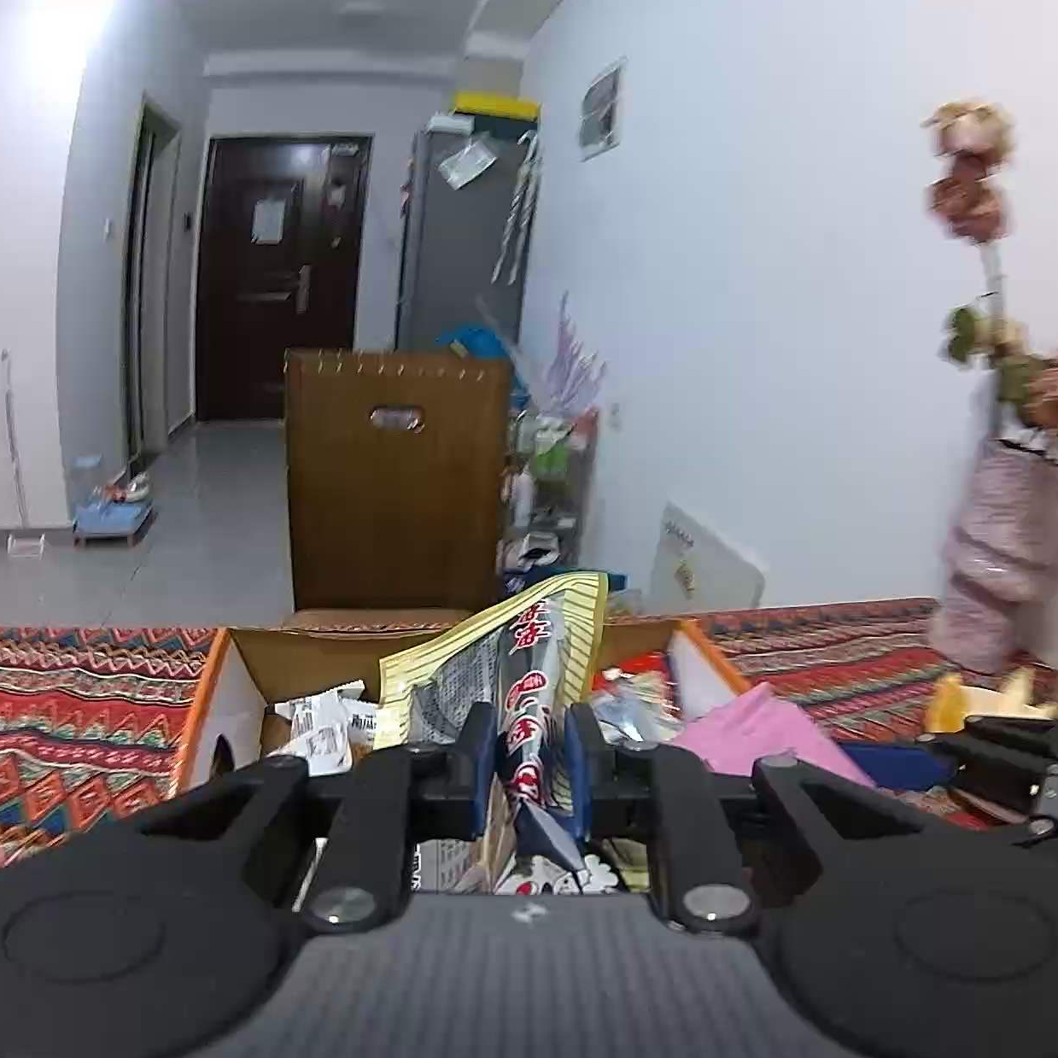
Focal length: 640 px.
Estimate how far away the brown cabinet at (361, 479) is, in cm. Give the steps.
Real size ~ 36.1 cm
Edges: (286, 478), (502, 482)
Size in pixels = sqrt((502 - 286)**2 + (482 - 478)**2) = 216 px
Depth = focal length * real size / size in pixels = 640 * 36.1 / 216 = 107.0 cm
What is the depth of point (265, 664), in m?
0.386
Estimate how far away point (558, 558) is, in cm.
205.2
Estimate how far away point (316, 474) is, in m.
0.993
